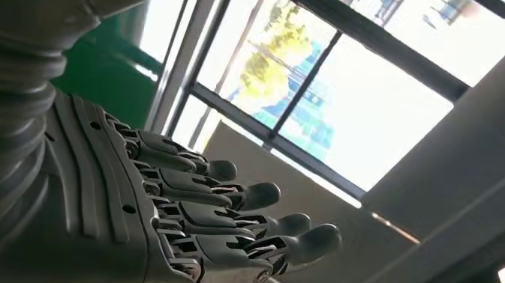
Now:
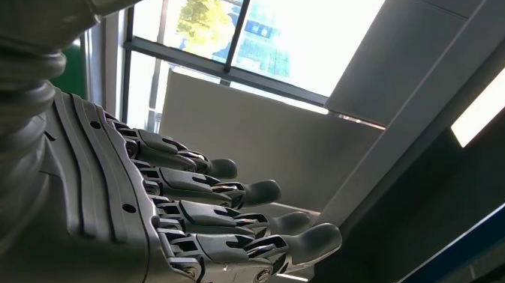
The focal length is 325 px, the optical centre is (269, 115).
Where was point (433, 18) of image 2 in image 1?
[495, 143]
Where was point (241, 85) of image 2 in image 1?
[280, 154]
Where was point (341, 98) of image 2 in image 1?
[379, 196]
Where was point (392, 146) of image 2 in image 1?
[422, 263]
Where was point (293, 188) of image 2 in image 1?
[303, 273]
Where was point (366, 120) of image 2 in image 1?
[398, 226]
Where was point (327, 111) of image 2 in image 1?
[360, 205]
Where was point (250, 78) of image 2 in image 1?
[291, 149]
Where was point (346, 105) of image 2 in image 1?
[381, 204]
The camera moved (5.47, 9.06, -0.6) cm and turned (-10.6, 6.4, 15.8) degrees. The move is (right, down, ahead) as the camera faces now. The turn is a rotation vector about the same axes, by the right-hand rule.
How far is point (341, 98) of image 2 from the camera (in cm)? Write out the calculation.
Match in image 1: (379, 196)
Lens distortion: small
Without the rotation = (379, 196) rotated by (10.6, -6.4, -15.8) degrees = (347, 107)
Disparity in y = 107 - 98 = 9 px, too small to triangulate
Depth by eye ≈ 305.6 cm
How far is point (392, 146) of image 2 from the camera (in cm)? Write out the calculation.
Match in image 1: (422, 263)
Lens distortion: small
Without the rotation = (422, 263) rotated by (10.6, -6.4, -15.8) degrees = (396, 154)
Disparity in y = 154 - 146 = 8 px, too small to triangulate
Depth by eye ≈ 331.9 cm
